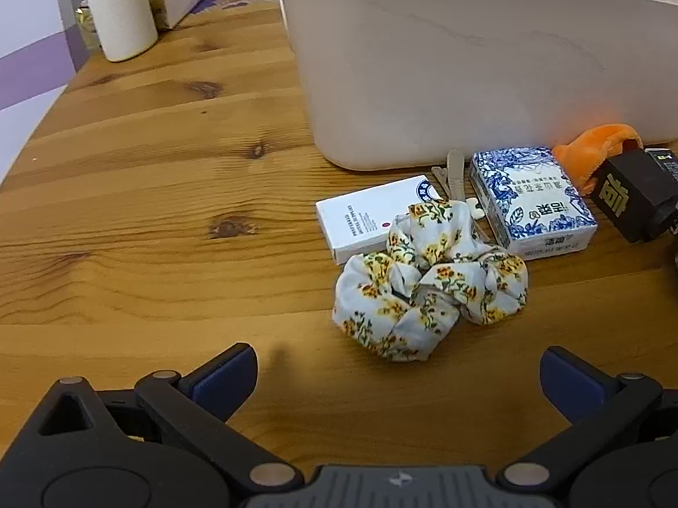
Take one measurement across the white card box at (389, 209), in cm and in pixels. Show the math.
Actual size ~ 6.2 cm
Edges: (323, 234), (437, 193)
Size in pixels = sqrt((437 - 323)**2 + (234 - 193)**2) = 121 px
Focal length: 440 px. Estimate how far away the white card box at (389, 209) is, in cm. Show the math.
Distance = focal length * actual size / size in pixels = 440 * 6.2 / 121 = 22.5 cm
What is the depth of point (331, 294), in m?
0.200
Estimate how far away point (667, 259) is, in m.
0.217
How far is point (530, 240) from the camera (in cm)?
19.8
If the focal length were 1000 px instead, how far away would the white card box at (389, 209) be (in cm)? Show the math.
Distance = focal length * actual size / size in pixels = 1000 * 6.2 / 121 = 51.2 cm
